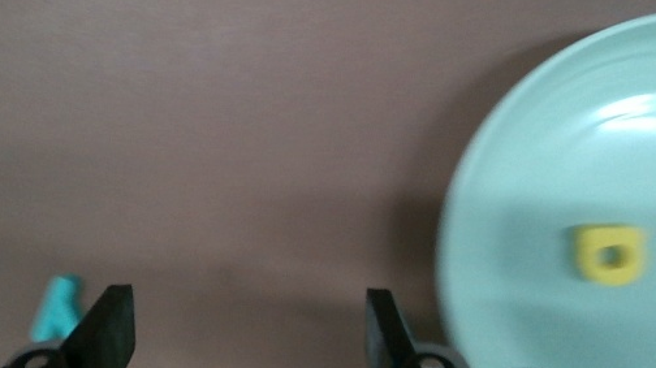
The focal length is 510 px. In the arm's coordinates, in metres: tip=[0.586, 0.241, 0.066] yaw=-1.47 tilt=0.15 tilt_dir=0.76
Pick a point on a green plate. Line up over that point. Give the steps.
Green plate: pixel (590, 143)
Where the gripper would land: (275, 254)
Gap right in the image ≈ 0.137 m
Gap up in the image ≈ 0.050 m
Image right, in the arm's axes = (cos(yaw), sin(yaw)) = (cos(-1.47), sin(-1.47)) = (0.101, -0.995)
Image up, in the arm's axes = (-sin(yaw), cos(yaw)) = (0.995, 0.101)
Move = gap right × image right + gap up × image up = 0.137 × (0.101, -0.995) + 0.050 × (0.995, 0.101) = (0.064, -0.131) m
New position = tip + move = (0.586, 0.241) + (0.064, -0.131) = (0.650, 0.110) m
Distance to move = √(0.064² + (-0.131)²) = 0.146 m
Lined up to begin with (within 0.02 m)? 0.146 ≥ 0.02, so no
